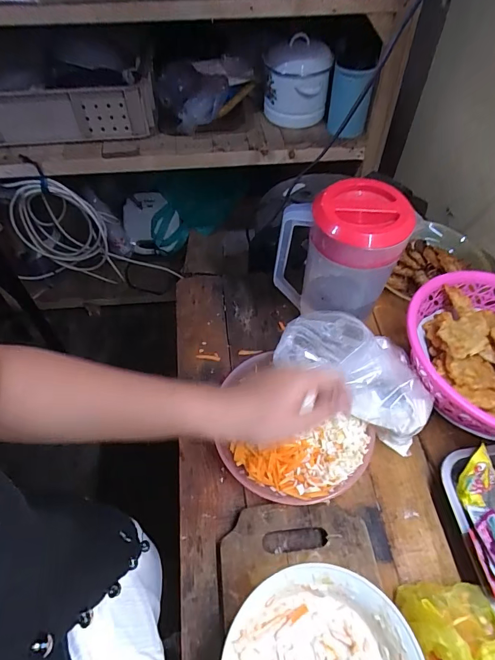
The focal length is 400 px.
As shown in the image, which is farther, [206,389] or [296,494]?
[296,494]

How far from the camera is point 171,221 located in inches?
59.73

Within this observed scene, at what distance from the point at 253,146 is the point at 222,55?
0.851 ft

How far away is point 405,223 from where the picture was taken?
0.488 metres

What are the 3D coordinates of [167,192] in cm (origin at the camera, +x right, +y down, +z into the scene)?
(-28.6, -49.1, 142.7)

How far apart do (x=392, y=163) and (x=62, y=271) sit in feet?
3.756

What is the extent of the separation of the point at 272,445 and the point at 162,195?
1168mm

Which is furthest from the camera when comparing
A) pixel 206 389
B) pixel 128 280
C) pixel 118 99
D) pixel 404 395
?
pixel 128 280

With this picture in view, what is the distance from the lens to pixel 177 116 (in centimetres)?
107.9

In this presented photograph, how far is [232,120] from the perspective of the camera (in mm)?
1115

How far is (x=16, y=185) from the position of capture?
104.1 cm

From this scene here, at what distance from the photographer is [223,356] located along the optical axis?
0.642 meters

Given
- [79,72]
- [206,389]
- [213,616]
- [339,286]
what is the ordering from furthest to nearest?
[79,72] → [339,286] → [213,616] → [206,389]

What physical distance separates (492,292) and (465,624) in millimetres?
441

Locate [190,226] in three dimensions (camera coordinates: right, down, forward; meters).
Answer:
(-0.219, -0.396, 1.532)

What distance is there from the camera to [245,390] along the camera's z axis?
1.173ft

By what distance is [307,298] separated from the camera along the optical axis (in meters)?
0.664

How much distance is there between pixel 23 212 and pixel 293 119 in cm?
81.4

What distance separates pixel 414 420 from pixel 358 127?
0.910 meters

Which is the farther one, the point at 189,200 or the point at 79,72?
the point at 189,200

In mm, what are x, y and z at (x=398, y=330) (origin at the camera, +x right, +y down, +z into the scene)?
(265, 1, 704)

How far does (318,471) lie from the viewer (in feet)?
1.664

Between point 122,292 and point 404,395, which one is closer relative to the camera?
point 404,395
